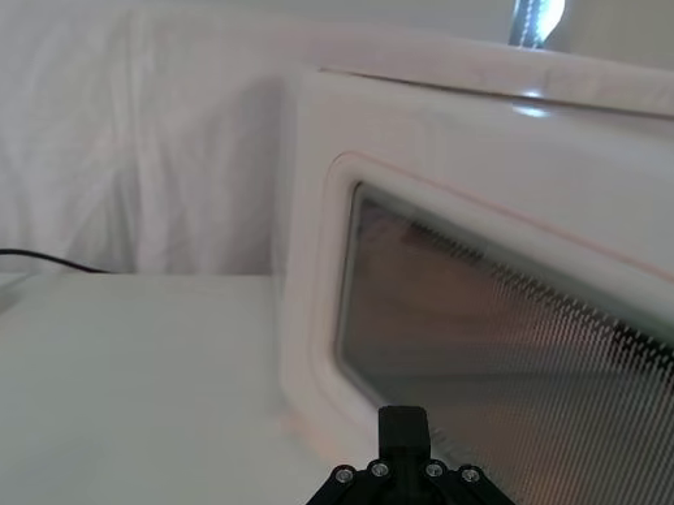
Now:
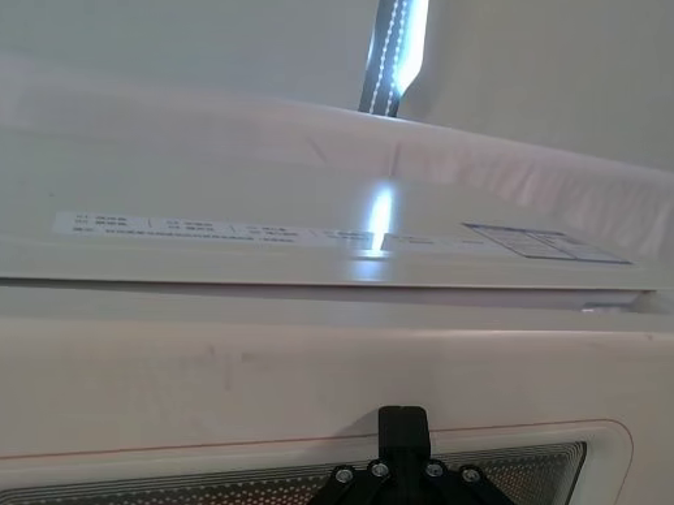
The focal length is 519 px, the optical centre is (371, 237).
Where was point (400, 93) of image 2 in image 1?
[543, 38]
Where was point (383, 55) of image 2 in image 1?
[529, 6]
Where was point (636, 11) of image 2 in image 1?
out of view
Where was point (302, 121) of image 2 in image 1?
[475, 54]
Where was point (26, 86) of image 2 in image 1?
[304, 35]
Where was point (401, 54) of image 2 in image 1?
[545, 3]
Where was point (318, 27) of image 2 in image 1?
out of view
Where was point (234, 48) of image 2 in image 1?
[413, 9]
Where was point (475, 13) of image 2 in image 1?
out of view
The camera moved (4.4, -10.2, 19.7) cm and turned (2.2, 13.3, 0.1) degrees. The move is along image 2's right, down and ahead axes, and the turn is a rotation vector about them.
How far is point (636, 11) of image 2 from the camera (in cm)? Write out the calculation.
Match in image 1: out of view, so can't triangulate
Depth by eye ≈ 89.3 cm
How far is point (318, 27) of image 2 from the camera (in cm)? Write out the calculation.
Match in image 1: out of view, so can't triangulate
Depth by eye ≈ 69.2 cm
